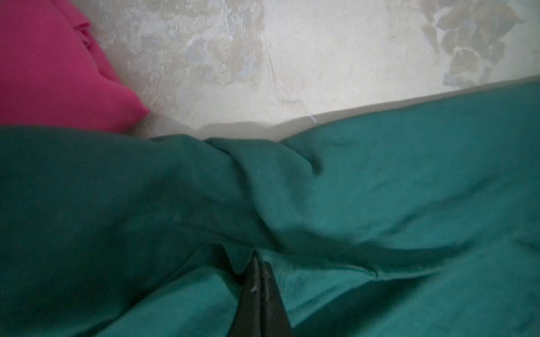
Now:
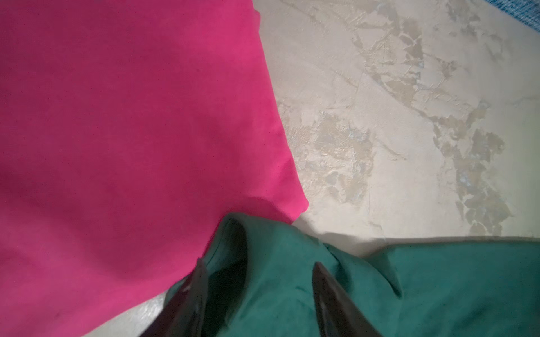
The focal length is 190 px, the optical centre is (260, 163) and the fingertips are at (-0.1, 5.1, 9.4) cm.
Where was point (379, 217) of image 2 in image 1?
[295, 88]
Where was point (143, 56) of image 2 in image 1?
out of view
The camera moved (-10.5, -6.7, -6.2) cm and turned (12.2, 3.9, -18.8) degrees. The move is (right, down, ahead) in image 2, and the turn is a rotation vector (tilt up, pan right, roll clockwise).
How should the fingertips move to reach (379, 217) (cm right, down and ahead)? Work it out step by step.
Same point in image 1: (295, 88)
Lens distortion: small
With the camera's turn undone = (295, 88) rotated by (-12.2, -3.9, 18.8) degrees = (295, 144)
Shift in x = 295 - 379 = -84 px
Pixels from centre = 295 - 260 = 35 px
Depth = (focal length × move right - pixels from centre × move ahead) / shift = (190 × (-10.5) - 35 × (-6.2)) / (-84) = (-1995 - (-217)) / (-84) = -1778 / (-84) = 21.2 cm
Right of the camera ≈ 13.4 cm
Down from the camera ≈ 5.7 cm
From the fingertips = (right, down, depth) - fingertips = (13.4, 5.7, 21.2) - (-0.1, 5.1, 9.4) = (13.5, 0.6, 11.8) cm
Between the fingers? no
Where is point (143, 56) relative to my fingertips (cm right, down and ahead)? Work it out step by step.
Same point in image 1: out of view, so can't triangulate
Depth by eye ≈ 11.7 cm
Right of the camera ≈ -7.2 cm
Down from the camera ≈ -6.2 cm
From the fingertips = (right, down, depth) - fingertips = (-7.2, -6.2, 11.7) - (-0.1, 5.1, 9.4) = (-7.1, -11.3, 2.3) cm
Between the fingers? no
